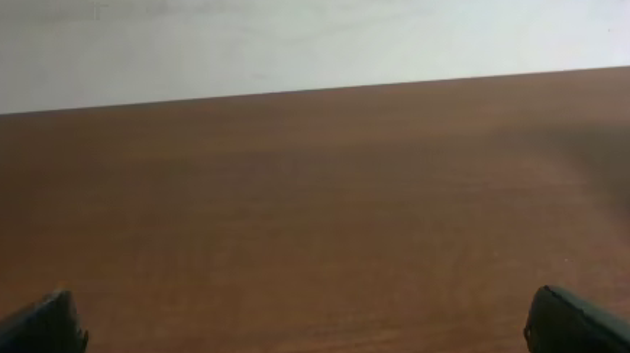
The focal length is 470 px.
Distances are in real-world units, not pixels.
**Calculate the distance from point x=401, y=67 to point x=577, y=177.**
26.8 centimeters.

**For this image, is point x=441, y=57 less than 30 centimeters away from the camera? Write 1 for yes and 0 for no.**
0

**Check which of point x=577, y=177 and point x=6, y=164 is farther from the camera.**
Point x=6, y=164.

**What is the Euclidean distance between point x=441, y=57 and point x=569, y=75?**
17.1 centimeters.

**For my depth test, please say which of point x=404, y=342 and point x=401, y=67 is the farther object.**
Point x=401, y=67.

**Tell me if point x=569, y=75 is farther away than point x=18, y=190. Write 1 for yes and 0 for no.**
1

